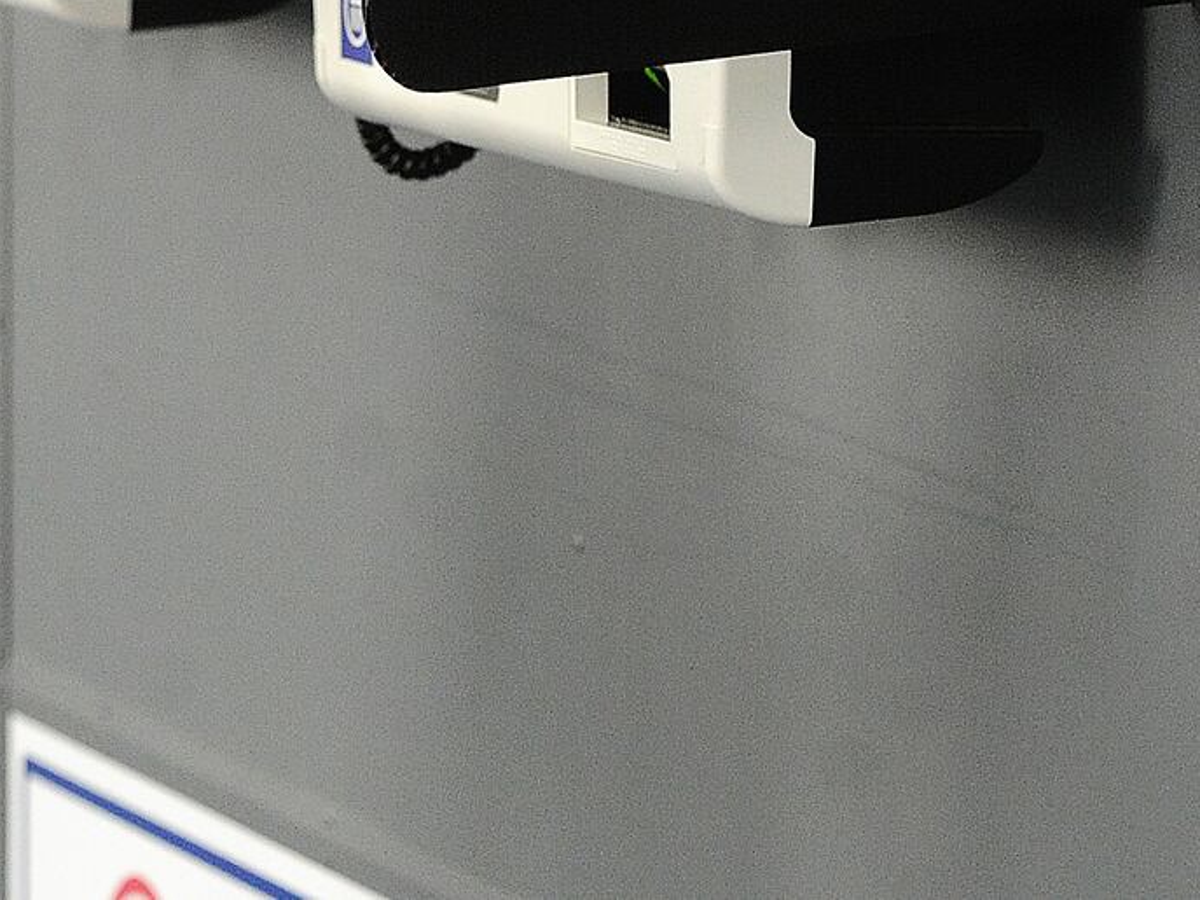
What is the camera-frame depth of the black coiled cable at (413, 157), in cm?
357.2
